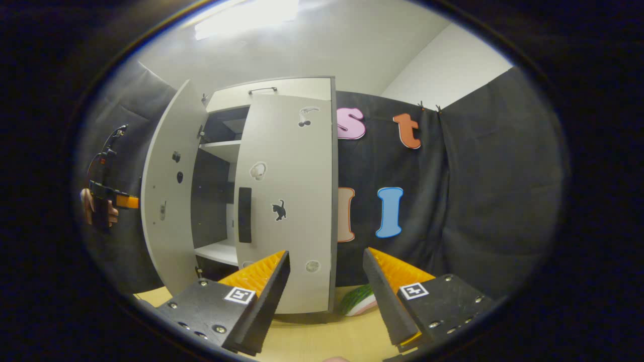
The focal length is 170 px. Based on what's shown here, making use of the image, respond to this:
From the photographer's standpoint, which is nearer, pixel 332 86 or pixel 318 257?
pixel 318 257

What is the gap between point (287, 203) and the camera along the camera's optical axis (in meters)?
0.396

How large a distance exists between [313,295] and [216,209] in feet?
1.818

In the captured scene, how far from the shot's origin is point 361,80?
176.8cm

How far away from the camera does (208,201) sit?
53.2 centimetres

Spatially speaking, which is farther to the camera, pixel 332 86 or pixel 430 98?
pixel 430 98

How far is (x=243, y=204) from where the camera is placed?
13.52 inches

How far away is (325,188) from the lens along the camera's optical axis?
0.419 meters

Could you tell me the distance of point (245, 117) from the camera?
553mm

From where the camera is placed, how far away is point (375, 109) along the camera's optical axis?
2.811 feet

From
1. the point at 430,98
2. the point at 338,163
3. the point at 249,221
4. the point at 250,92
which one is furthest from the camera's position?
the point at 430,98

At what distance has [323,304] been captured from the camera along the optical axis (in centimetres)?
37.6

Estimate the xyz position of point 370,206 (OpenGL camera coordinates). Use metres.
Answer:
(0.242, -0.129, -0.799)

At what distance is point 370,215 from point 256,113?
0.723 m

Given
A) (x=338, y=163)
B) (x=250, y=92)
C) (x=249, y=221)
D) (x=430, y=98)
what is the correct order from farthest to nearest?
(x=430, y=98), (x=338, y=163), (x=250, y=92), (x=249, y=221)

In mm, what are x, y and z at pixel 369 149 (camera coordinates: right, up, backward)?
(245, 213, -818)

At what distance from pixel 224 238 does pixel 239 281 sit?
73.8cm

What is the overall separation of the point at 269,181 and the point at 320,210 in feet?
0.506

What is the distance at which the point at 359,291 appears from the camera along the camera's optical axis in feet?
1.987

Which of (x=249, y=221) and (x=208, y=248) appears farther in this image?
(x=208, y=248)

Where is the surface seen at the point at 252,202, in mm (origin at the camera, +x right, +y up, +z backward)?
(-176, -50, -376)

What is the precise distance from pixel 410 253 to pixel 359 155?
28.52 inches

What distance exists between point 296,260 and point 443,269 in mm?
969
